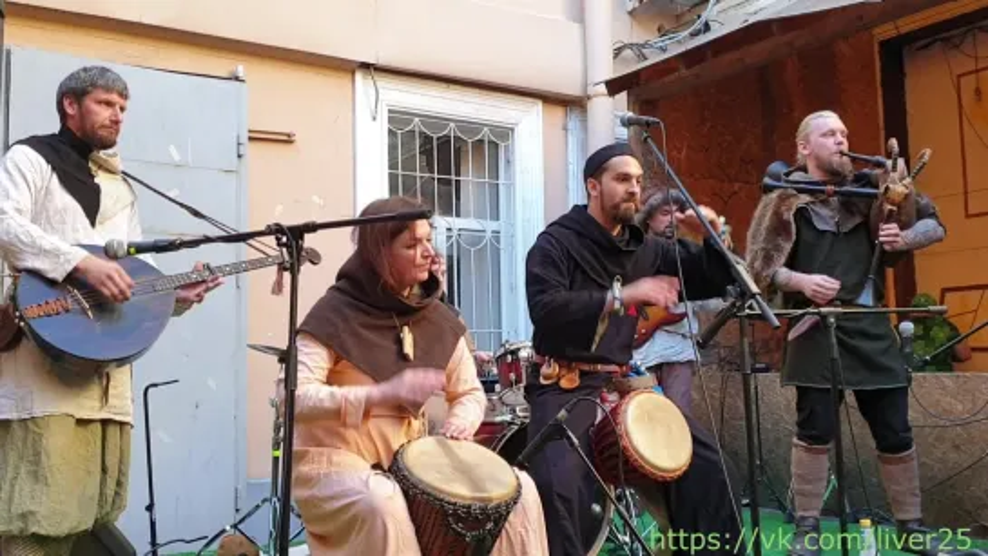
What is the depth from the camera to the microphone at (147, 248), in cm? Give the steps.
Edges: (104, 248), (182, 248)
Real size parallel to the image plane: about 21.8 cm
Size in the image = 182 - 104 = 78 px
Focal length: about 970 px
Distance from the camera = focal length * real size / size in the image = 970 * 21.8 / 78 = 271.1 cm
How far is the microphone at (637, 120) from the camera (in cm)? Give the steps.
Edges: (618, 120), (660, 120)
Real size parallel to the image plane: about 15.4 cm
Size in the image = 660 - 618 = 42 px
Distance from the camera = focal length * real size / size in the image = 970 * 15.4 / 42 = 355.7 cm
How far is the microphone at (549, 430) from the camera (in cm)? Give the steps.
Edges: (581, 400), (517, 467)
Real size parallel to the image plane: about 31.4 cm
Size in the image = sqrt((581 - 517)^2 + (467 - 400)^2) = 93 px
Distance from the camera = focal length * real size / size in the image = 970 * 31.4 / 93 = 327.5 cm
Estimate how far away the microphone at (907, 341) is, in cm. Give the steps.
Edges: (908, 319), (908, 366)
Real size parallel to the image plane: about 23.7 cm
Size in the image = 366 - 319 = 47 px
Distance from the camera = focal length * real size / size in the image = 970 * 23.7 / 47 = 489.1 cm
